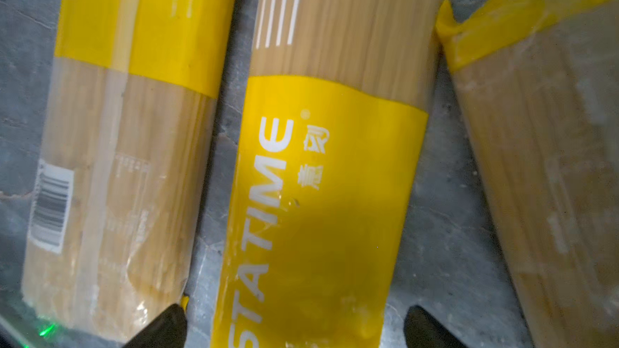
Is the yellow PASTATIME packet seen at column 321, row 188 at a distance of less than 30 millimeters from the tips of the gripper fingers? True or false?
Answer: False.
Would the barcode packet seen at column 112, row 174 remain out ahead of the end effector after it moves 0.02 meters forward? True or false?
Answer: True.
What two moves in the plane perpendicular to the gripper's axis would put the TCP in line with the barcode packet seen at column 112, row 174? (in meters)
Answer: 0.08 meters left, 0.04 meters up.
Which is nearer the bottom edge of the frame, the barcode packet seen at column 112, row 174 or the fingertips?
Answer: The fingertips.
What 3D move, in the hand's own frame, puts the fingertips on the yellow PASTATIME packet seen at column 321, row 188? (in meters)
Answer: 0.01 meters right, 0.04 meters up, 0.02 meters forward.
